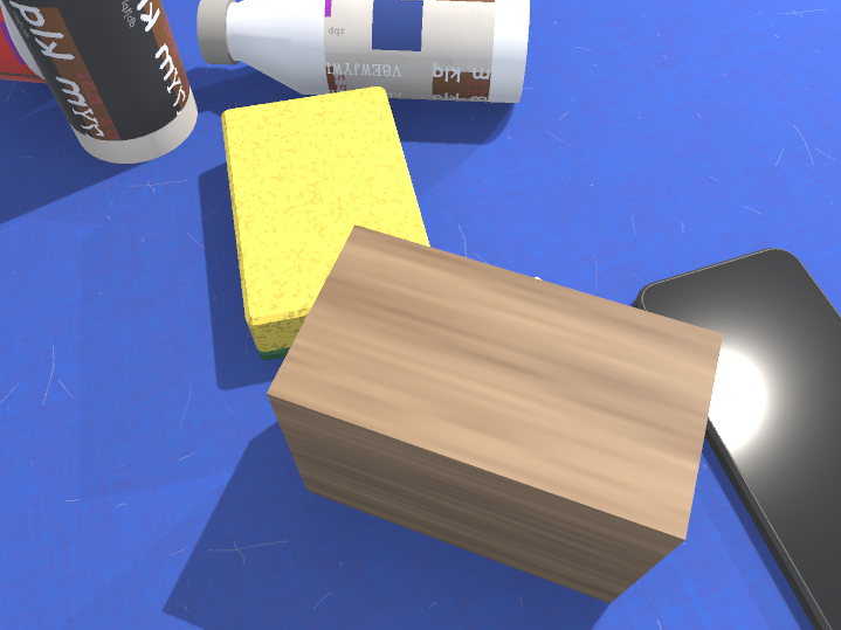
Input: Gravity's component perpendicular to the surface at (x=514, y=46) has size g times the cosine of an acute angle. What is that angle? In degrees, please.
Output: 54 degrees
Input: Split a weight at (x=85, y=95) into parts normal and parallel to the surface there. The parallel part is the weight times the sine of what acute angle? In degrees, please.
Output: 90 degrees
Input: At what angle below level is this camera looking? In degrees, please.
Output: 59 degrees
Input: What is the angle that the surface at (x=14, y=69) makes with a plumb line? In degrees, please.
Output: 20 degrees
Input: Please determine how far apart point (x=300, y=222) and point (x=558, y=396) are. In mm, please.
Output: 140 mm
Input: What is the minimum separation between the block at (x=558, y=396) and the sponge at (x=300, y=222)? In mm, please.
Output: 5 mm
